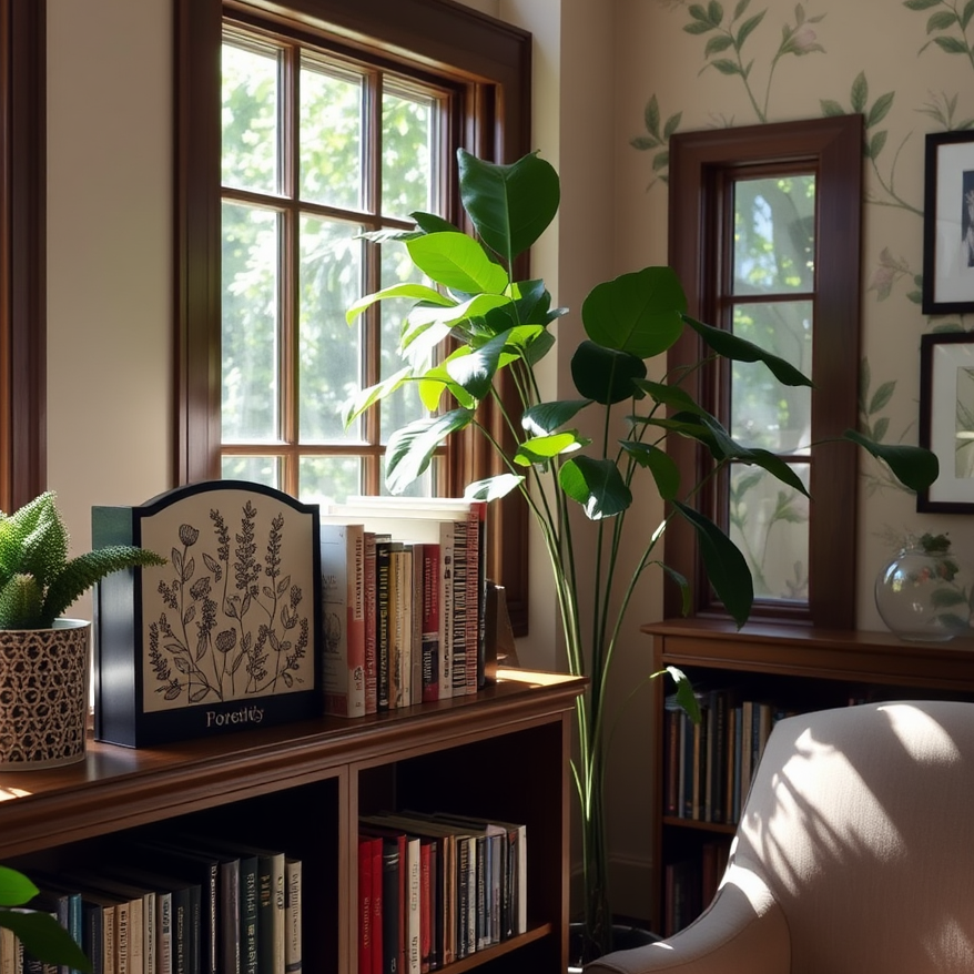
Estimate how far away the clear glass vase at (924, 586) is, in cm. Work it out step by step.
Edges: (925, 534), (925, 639)
Real size ~ 22.5 cm
Size in pixels = 639 - 534 = 105 px
Focal length ~ 1500 px
Depth = focal length * real size / size in pixels = 1500 * 22.5 / 105 = 321.4 cm
